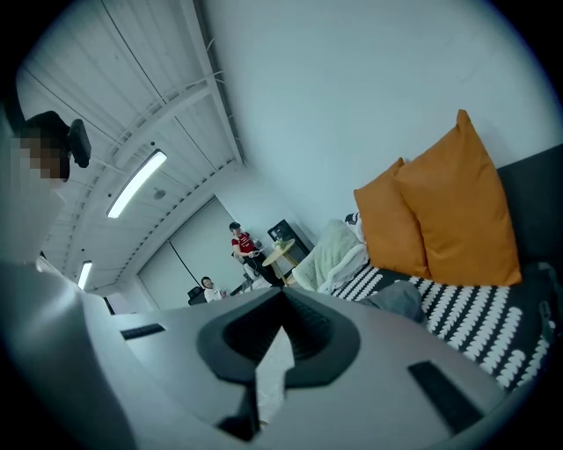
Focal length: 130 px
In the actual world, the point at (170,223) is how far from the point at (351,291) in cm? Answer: 306 centimeters
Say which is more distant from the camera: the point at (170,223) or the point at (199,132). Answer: the point at (170,223)
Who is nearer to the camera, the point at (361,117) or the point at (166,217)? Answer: the point at (361,117)
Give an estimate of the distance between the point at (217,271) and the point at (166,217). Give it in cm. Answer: 150 centimeters
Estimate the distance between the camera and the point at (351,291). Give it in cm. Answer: 62 centimeters
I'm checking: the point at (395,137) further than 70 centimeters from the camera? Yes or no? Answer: no
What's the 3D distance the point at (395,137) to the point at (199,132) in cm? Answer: 197 centimeters
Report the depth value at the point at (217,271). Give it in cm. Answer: 232 centimeters
